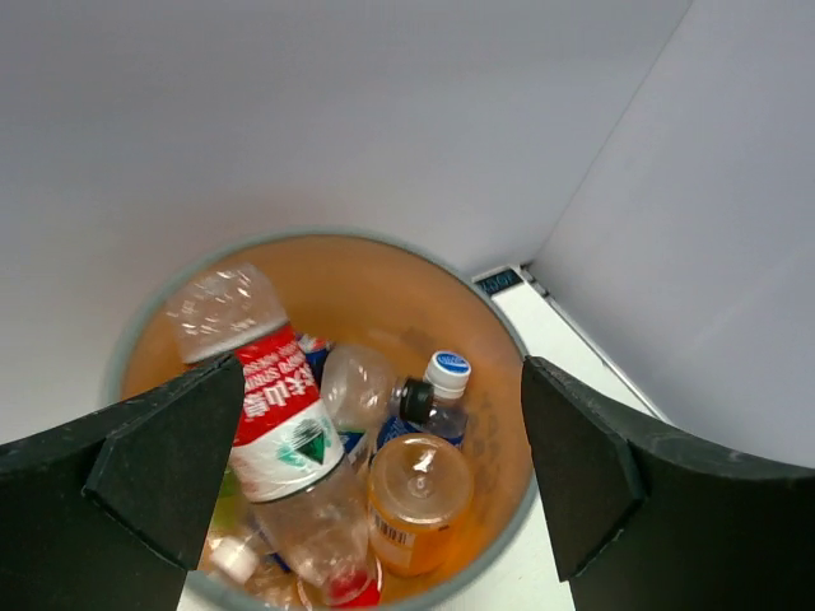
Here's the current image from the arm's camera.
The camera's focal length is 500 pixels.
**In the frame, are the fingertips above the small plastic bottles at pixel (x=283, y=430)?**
yes

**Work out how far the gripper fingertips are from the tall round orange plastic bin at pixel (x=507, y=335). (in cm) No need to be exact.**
about 20 centimeters

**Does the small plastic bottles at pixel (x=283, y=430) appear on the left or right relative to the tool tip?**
left

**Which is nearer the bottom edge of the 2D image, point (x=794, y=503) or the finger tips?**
point (x=794, y=503)

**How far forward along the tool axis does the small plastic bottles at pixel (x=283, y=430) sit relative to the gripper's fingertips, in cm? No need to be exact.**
about 4 centimeters

